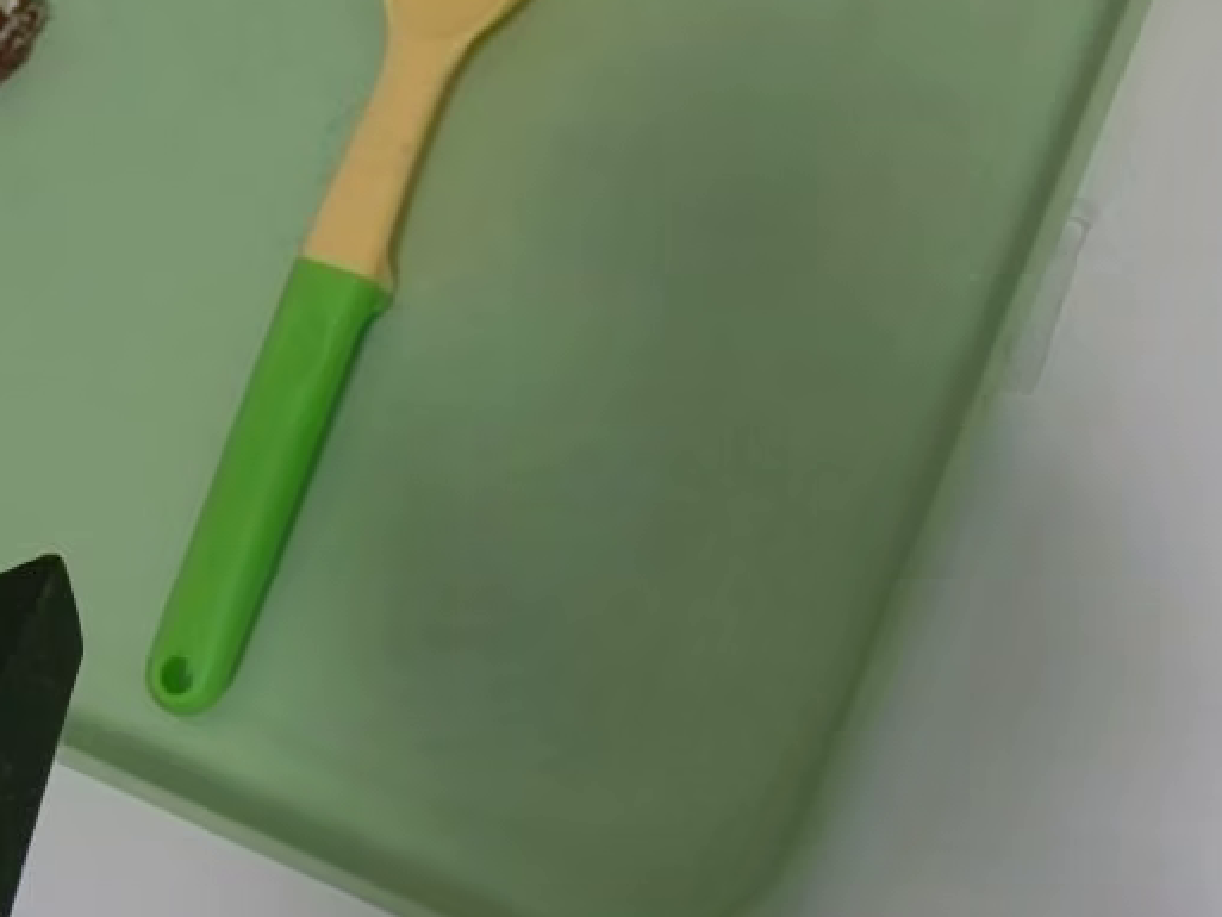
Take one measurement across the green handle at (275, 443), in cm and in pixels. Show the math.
True size ≈ 7.8 cm
Endpoints: (167, 709), (346, 270)
Size in the image = √((346 - 167)² + (709 - 270)²) = 474 px
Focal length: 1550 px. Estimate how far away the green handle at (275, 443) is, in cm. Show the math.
Depth = focal length × true size / size in the image = 1550 × 7.8 / 474 = 25.5 cm
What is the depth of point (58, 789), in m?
0.270
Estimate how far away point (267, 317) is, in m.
0.268
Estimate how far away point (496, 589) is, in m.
0.253
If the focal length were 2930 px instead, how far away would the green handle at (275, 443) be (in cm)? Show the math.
Depth = focal length × true size / size in the image = 2930 × 7.8 / 474 = 48.2 cm
